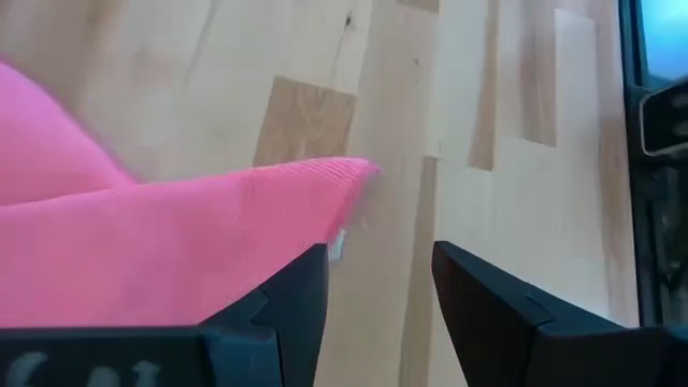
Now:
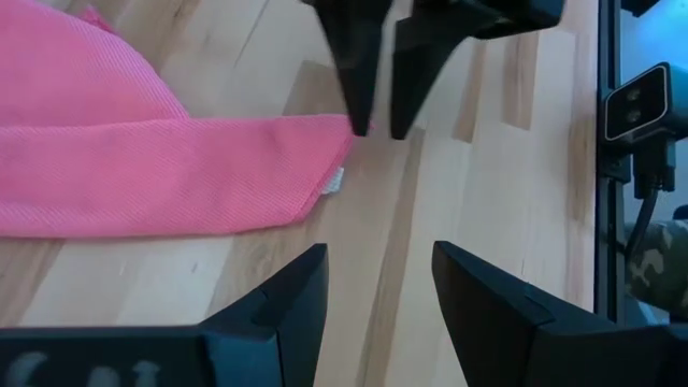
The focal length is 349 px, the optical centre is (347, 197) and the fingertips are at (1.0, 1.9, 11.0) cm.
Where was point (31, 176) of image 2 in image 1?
out of view
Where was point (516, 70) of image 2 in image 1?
[534, 72]
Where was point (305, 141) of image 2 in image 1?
[294, 200]
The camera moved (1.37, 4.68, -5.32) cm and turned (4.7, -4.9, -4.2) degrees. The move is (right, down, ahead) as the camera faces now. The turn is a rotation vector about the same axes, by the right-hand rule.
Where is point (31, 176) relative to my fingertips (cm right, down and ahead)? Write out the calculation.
In image 1: out of view, so can't triangulate
Depth: about 18.9 cm
Right of the camera: about -17.3 cm
Down from the camera: about -1.1 cm
From the fingertips = (right, down, depth) - fingertips = (-17.3, -1.1, 18.9) - (1.0, 1.9, 11.0) = (-18.3, -3.0, 7.9) cm
Between the fingers? no
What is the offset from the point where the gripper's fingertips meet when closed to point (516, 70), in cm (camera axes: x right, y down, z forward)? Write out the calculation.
In image 1: (534, 72)
Lens distortion: small
Corrected for the turn = (534, 72) rotated by (-4.7, 4.9, 4.2) degrees = (577, 113)
Shift in x = 577 - 516 = 61 px
Pixels from centre = 577 - 347 = 230 px
Depth = (focal length * move right - pixels from centre * move ahead) / shift = (349 * 1.37 - 230 * (-5.32)) / 61 = (478.13 - (-1223.6)) / 61 = 1701.73 / 61 = 27.9 cm
Right of the camera: about 13.7 cm
Down from the camera: about -10.2 cm
From the fingertips = (right, down, depth) - fingertips = (13.7, -10.2, 27.9) - (1.0, 1.9, 11.0) = (12.7, -12.1, 16.9) cm
Between the fingers? no
